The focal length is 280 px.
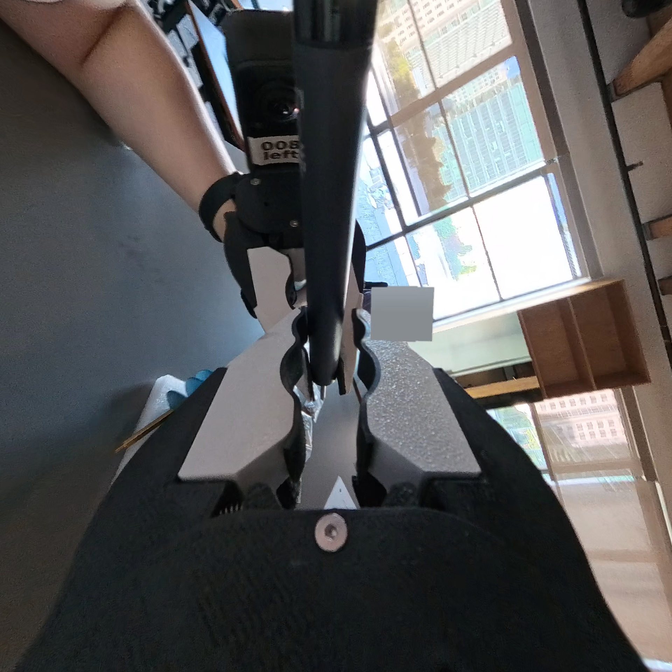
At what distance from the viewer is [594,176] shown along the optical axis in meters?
2.572

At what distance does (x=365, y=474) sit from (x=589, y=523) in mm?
4526

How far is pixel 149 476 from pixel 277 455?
2.8cm

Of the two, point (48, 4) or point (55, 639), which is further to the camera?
point (48, 4)

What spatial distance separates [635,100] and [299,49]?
154.96 inches

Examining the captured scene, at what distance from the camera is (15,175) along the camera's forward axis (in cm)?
21.2

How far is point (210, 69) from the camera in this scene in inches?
59.88

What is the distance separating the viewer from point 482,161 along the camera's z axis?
10.124 ft

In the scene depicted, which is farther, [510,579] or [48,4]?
[48,4]

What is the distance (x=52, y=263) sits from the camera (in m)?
0.216

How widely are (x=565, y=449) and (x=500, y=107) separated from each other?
381.6cm

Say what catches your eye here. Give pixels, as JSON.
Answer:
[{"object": "brass standoff", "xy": [144, 433]}, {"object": "foam", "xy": [160, 396]}]

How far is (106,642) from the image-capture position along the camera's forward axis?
3.9cm

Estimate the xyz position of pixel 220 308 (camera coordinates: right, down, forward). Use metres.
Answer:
(-0.147, -0.035, 0.360)

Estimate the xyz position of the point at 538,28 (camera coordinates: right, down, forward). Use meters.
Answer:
(1.797, -2.732, 2.503)

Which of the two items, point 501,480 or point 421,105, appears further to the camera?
point 421,105

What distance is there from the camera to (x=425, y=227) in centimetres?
342.5

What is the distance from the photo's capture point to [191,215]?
0.363 metres
